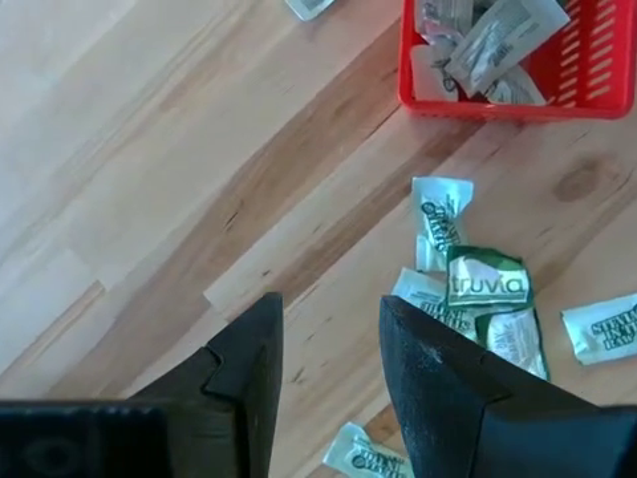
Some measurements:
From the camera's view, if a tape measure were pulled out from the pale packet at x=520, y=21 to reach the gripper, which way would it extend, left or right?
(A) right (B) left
B
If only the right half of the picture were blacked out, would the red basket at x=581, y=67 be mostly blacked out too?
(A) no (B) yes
B
